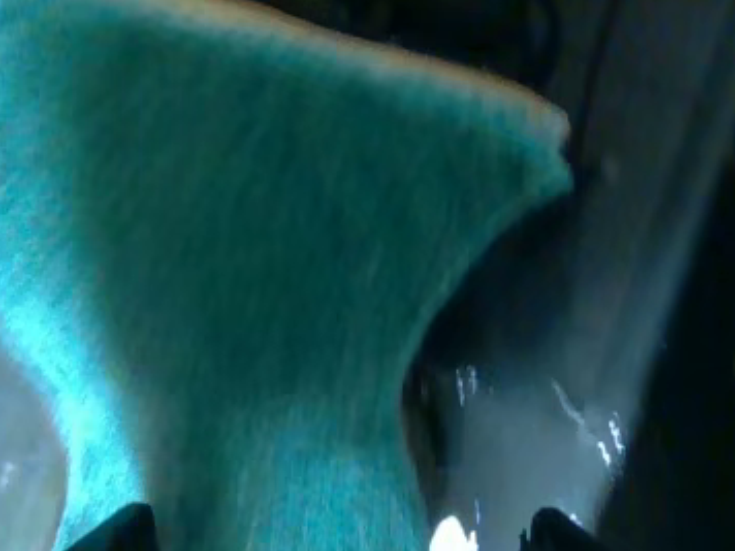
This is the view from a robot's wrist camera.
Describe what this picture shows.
A close-up of a teal, soft-looking object with inward-curving sides and a tan edge, in front of a dark, shiny surface, with two dark gripper tips at the bottom.
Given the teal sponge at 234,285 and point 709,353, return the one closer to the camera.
the teal sponge at 234,285
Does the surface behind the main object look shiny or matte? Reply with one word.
Shiny
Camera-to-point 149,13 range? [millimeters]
roughly 68 mm
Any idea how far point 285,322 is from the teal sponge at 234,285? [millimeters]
roughly 8 mm
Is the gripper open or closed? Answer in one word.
Open
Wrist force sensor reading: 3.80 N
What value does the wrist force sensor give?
3.80 N
